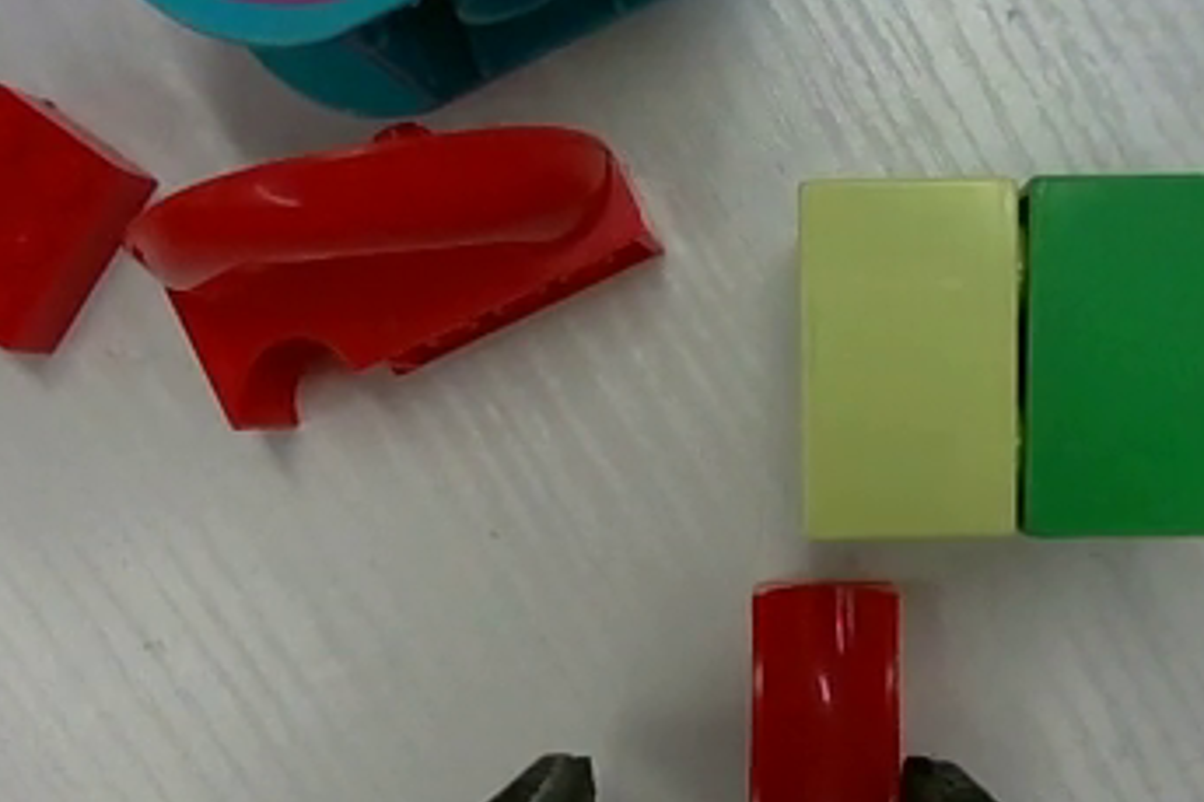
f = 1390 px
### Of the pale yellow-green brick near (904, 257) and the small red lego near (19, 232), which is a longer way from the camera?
The small red lego

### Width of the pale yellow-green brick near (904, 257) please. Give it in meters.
0.019 m

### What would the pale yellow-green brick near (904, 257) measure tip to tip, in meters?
0.031 m

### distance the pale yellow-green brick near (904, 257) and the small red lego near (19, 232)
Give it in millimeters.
96 mm

